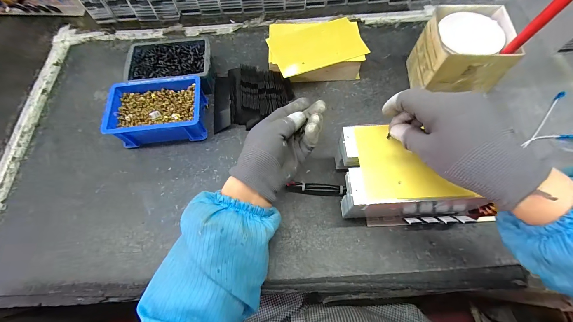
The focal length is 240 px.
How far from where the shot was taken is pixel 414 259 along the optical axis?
327 millimetres

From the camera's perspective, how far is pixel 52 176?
381 mm

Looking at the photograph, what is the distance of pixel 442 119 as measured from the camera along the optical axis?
0.712 ft

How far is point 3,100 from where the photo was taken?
50.1 centimetres

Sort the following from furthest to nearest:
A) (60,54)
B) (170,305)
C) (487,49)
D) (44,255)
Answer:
(60,54) > (487,49) > (44,255) > (170,305)

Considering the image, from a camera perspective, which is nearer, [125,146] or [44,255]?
[44,255]

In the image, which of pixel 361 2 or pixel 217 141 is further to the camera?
pixel 361 2

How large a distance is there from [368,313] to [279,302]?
0.164m

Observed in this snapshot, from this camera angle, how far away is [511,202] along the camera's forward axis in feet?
0.642

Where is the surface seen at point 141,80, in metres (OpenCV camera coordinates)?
(-0.248, -0.138, 0.414)

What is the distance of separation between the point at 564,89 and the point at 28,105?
3.260 ft

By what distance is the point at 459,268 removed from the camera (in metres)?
0.321

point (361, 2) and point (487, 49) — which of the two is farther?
point (361, 2)

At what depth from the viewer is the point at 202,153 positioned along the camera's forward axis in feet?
1.319

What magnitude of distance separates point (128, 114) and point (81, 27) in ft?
1.169

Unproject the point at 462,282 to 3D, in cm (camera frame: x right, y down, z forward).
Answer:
(23.0, 16.0, 31.7)

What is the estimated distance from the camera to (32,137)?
0.423 metres

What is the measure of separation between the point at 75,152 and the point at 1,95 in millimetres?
294

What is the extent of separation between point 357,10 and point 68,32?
0.673m

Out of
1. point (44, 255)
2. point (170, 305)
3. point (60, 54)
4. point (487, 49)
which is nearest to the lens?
point (170, 305)

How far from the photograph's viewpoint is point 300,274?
1.057 feet

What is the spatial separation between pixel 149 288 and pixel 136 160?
217mm

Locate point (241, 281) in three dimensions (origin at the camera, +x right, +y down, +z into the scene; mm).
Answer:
(-49, 132, 263)
